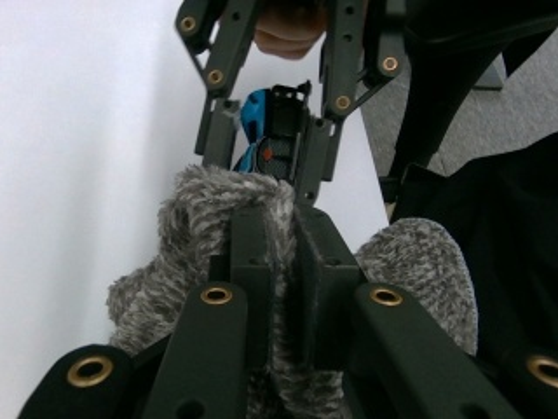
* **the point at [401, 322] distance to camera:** 6.6 cm
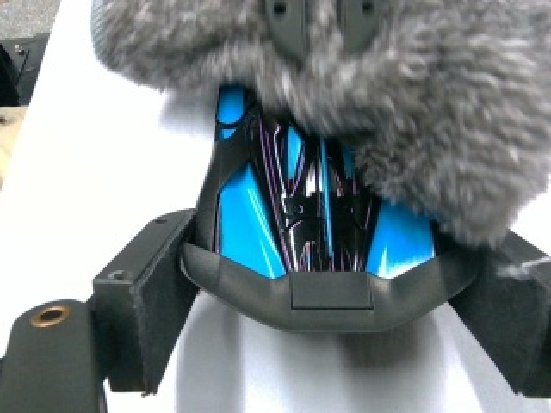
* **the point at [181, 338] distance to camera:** 10.6 cm
